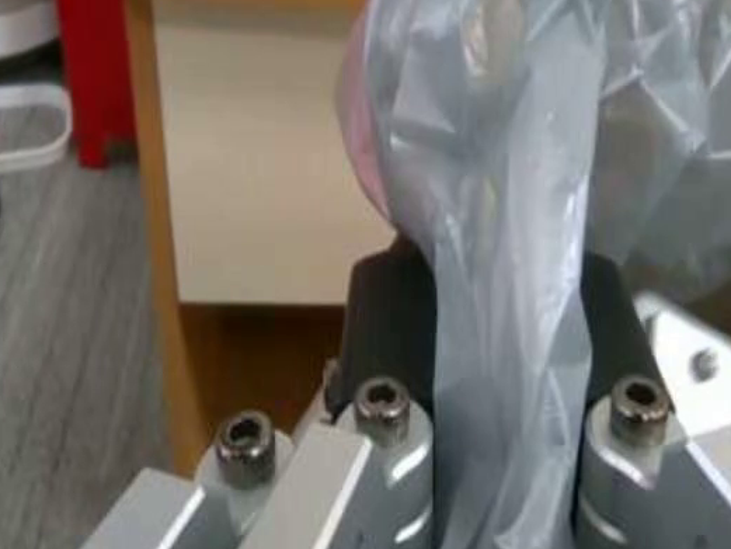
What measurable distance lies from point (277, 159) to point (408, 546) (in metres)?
0.277

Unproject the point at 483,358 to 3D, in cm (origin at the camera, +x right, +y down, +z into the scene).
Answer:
(1.7, 0.9, 10.0)

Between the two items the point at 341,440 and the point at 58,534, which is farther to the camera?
the point at 58,534

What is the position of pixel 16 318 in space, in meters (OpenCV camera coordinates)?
(-0.371, 0.034, 0.755)

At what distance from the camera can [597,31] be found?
10.8 cm

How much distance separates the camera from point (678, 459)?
0.080 metres

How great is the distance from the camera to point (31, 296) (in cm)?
77.5

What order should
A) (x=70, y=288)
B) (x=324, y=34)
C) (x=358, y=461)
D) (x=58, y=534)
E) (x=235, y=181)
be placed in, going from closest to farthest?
(x=358, y=461), (x=324, y=34), (x=235, y=181), (x=58, y=534), (x=70, y=288)

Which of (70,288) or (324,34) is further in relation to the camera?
(70,288)

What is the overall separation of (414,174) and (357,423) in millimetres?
34

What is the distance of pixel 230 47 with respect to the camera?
0.323m

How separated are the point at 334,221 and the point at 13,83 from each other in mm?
792

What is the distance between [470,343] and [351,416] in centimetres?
1.9

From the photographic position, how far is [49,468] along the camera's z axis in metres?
0.652

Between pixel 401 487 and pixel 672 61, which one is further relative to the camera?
pixel 672 61

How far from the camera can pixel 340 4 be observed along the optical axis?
11.84 inches

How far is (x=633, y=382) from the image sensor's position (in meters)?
0.094

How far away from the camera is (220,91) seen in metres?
0.336

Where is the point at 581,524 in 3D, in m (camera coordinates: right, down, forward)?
(0.030, 0.026, 0.095)

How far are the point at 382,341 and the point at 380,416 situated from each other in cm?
1.7

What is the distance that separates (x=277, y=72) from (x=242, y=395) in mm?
341

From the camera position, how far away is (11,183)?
88.2 centimetres

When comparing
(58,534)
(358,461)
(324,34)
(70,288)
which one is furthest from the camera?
(70,288)
